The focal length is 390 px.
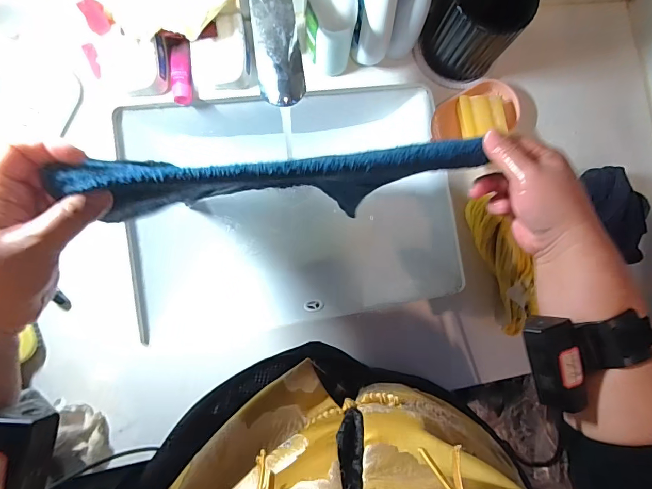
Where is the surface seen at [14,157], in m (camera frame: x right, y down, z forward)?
(-0.194, -0.055, 0.270)

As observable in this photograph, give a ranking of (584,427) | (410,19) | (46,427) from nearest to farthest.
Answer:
(46,427)
(584,427)
(410,19)

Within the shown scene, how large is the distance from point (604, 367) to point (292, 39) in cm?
42.3

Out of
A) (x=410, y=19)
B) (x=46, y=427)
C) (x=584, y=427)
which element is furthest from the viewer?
(x=410, y=19)

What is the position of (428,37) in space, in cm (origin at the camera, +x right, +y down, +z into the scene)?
(15.2, -30.0, 55.4)

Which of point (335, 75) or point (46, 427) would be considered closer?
point (46, 427)

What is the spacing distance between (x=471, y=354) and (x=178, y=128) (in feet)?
1.813

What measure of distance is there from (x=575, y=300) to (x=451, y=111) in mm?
371

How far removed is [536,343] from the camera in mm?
278

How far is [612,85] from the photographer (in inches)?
22.95

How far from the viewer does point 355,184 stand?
602 mm

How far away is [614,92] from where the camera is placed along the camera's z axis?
1.918 feet

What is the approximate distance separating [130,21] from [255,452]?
513 mm

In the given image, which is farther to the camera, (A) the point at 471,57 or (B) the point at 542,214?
(A) the point at 471,57

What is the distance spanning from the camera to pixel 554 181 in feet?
0.951

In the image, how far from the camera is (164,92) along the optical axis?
55.5cm

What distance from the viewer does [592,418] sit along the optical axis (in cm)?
28.0

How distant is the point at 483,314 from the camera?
561 millimetres

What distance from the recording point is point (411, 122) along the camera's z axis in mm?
654

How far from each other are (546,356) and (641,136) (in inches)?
21.51

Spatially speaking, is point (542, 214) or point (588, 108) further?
point (588, 108)

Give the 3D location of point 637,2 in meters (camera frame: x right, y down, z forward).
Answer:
(0.506, -0.392, 0.582)

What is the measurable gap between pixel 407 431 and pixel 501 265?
0.329 m
